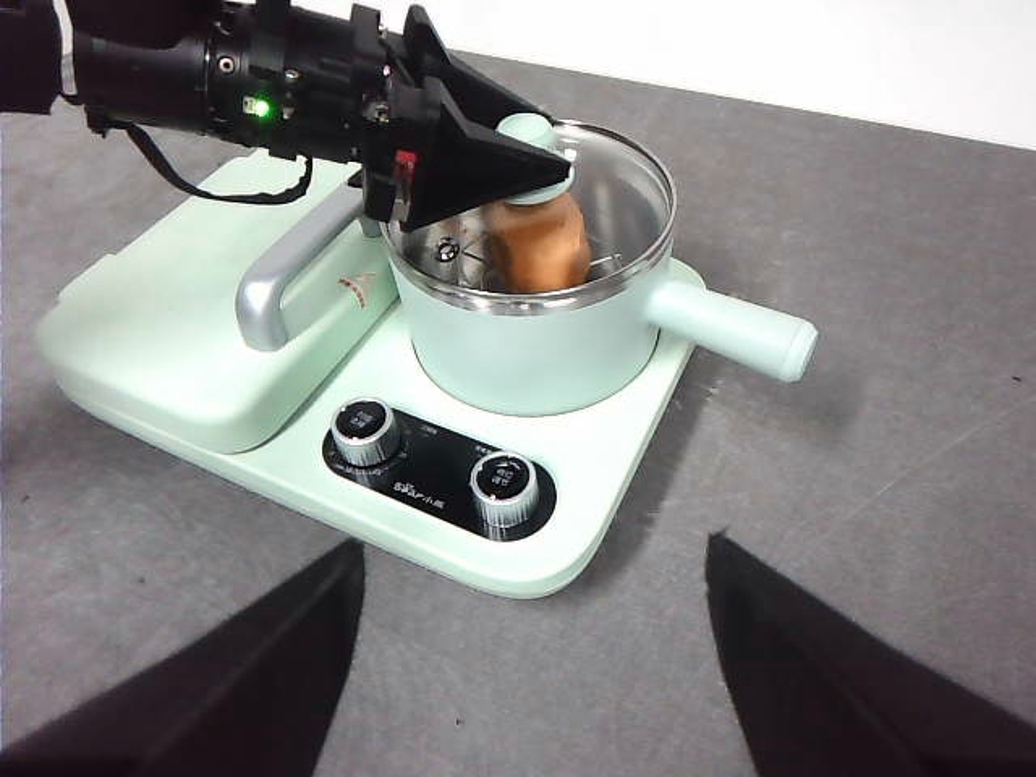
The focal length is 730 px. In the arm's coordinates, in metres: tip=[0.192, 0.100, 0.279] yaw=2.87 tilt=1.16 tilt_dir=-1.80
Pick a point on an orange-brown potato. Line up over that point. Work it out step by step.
Orange-brown potato: at (543, 243)
Going straight down, the gripper lands: below the image
Offset right in the image ≈ -0.005 m
Offset up in the image ≈ 0.256 m
Image right, in the arm's axes = (cos(yaw), sin(yaw)) = (cos(2.87), sin(2.87)) = (-0.963, 0.268)
Image up, in the arm's axes = (-sin(yaw), cos(yaw)) = (-0.268, -0.963)
Move = offset right × image right + offset up × image up = -0.005 × (-0.963, 0.268) + 0.256 × (-0.268, -0.963) = (-0.064, -0.248) m
Goal = tip + move = (0.192, 0.100) + (-0.064, -0.248) = (0.128, -0.148) m
Length of the move = √((-0.064)² + (-0.248)²) = 0.256 m
Lined up to begin with (within 0.02 m)? 0.256 ≥ 0.02, so no
